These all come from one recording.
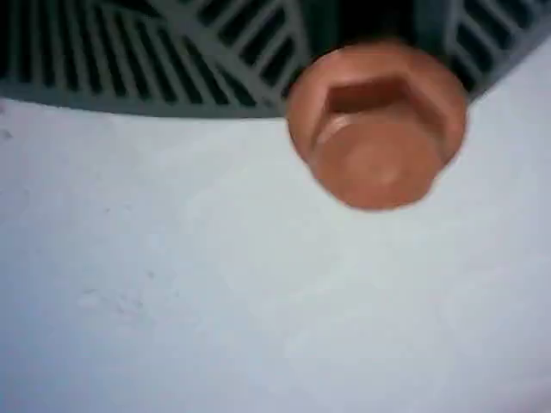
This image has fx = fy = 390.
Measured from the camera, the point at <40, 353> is 0.195 m away.
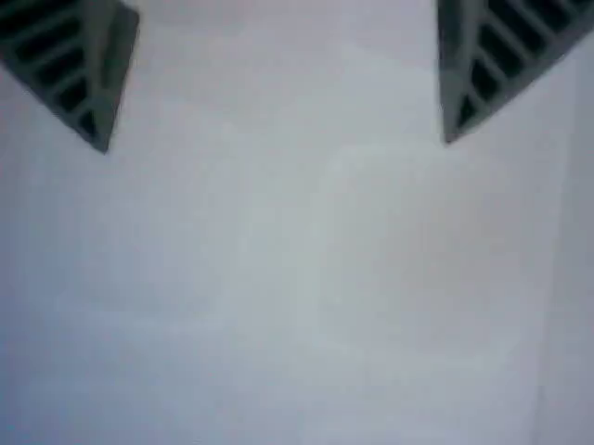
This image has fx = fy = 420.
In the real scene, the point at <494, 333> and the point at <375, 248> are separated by 0.073 m, point to point.
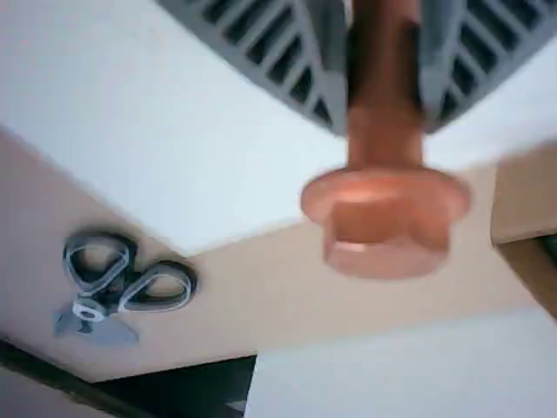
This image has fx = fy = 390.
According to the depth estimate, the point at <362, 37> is 0.094 m from the camera.
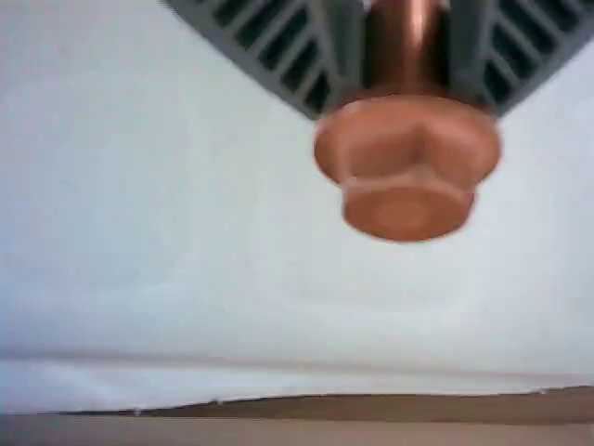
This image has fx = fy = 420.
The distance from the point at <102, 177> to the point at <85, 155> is 0.011 m.
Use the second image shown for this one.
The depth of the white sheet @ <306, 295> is 0.216 m.
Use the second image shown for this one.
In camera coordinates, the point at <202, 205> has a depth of 0.219 m.
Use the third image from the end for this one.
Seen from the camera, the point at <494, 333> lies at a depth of 0.214 m.
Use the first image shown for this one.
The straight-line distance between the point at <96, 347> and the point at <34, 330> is 0.032 m.
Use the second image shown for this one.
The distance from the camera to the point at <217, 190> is 0.219 m.
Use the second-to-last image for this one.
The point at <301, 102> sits 0.089 m from the camera.
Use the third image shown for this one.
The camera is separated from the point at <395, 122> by 0.085 m.
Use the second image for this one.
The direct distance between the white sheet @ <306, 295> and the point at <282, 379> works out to 0.043 m.
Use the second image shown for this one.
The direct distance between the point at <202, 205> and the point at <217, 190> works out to 0.012 m.
